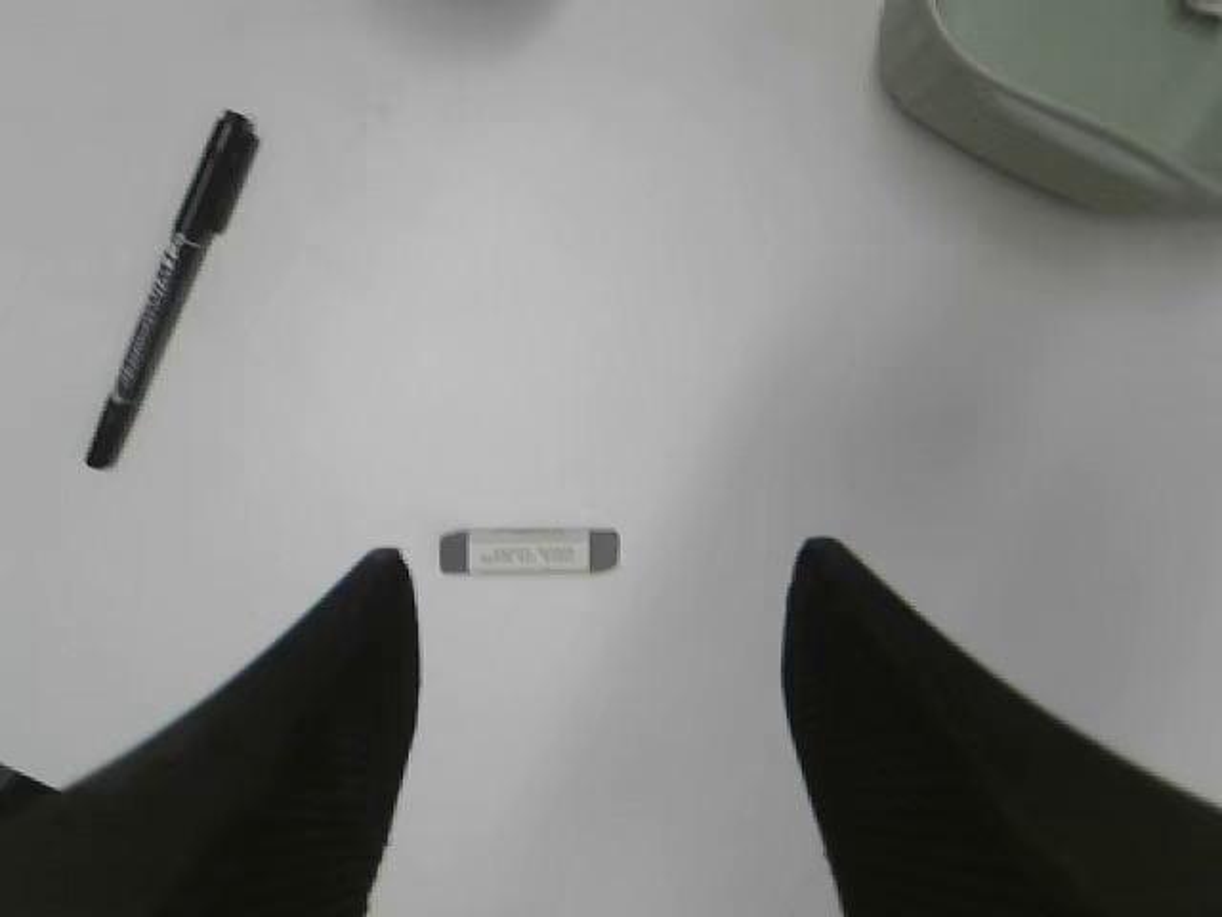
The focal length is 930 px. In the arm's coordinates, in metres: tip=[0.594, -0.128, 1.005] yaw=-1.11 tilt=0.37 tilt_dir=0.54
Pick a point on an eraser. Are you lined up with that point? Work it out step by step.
Eraser: pixel (482, 553)
Where the gripper would land: (612, 454)
Error right in the image ~ -0.047 m
Error up in the image ~ -0.035 m
Image right, in the arm's axes = (cos(yaw), sin(yaw)) = (cos(-1.11), sin(-1.11)) = (0.445, -0.896)
Image up, in the arm's axes = (-sin(yaw), cos(yaw)) = (0.896, 0.445)
Move = error right * image right + error up * image up = -0.047 * (0.445, -0.896) + (-0.035) * (0.896, 0.445) = (-0.052, 0.027) m
Target = tip + move = (0.594, -0.128) + (-0.052, 0.027) = (0.542, -0.101) m
Length of the move = sqrt((-0.052)**2 + 0.027**2) = 0.059 m
Lined up (within 0.02 m)? 0.059 >= 0.02, so no
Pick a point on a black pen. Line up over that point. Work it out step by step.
Black pen: pixel (231, 148)
Where the gripper would land: (612, 454)
Error right in the image ~ -0.133 m
Error up in the image ~ 0.110 m
Image right, in the arm's axes = (cos(yaw), sin(yaw)) = (cos(-1.11), sin(-1.11)) = (0.445, -0.896)
Image up, in the arm's axes = (-sin(yaw), cos(yaw)) = (0.896, 0.445)
Move = error right * image right + error up * image up = -0.133 * (0.445, -0.896) + 0.110 * (0.896, 0.445) = (0.039, 0.168) m
Target = tip + move = (0.594, -0.128) + (0.039, 0.168) = (0.633, 0.040) m
Length of the move = sqrt(0.039**2 + 0.168**2) = 0.172 m
Lined up before the move (within 0.02 m)? 0.172 >= 0.02, so no
